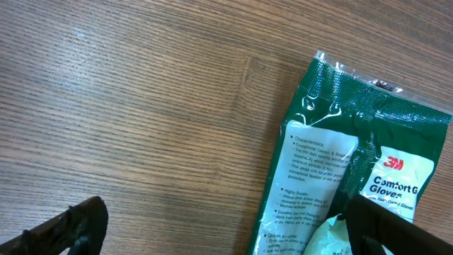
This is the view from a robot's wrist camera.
**Question:** Please report the left/right offset of the green package at (x=364, y=129) from the gripper. No need to be exact. Say it as you would aloud.
**Answer:** ten centimetres right

